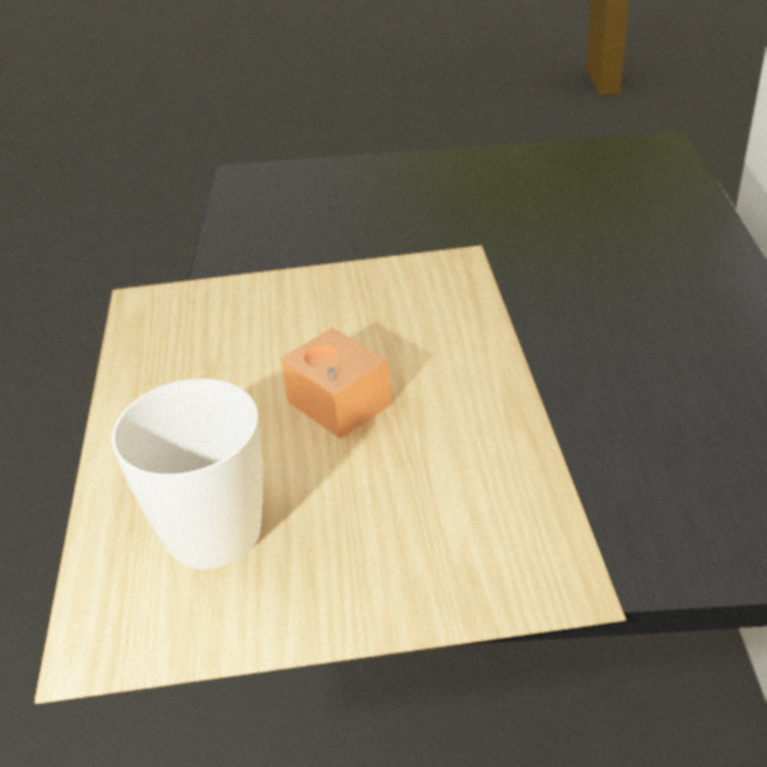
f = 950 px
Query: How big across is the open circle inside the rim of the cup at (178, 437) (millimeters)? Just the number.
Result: 95
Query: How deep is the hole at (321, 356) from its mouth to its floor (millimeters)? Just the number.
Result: 6
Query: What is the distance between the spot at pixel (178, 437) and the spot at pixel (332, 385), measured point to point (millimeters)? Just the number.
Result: 129
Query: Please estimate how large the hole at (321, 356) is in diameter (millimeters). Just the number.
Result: 29
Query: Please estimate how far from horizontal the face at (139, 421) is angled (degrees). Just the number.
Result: 87
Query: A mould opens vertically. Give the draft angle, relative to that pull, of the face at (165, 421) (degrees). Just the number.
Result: 5
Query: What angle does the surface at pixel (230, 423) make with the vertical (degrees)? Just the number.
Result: 6
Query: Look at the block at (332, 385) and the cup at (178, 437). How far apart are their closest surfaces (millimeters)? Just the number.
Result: 88
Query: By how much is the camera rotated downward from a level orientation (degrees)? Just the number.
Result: 39
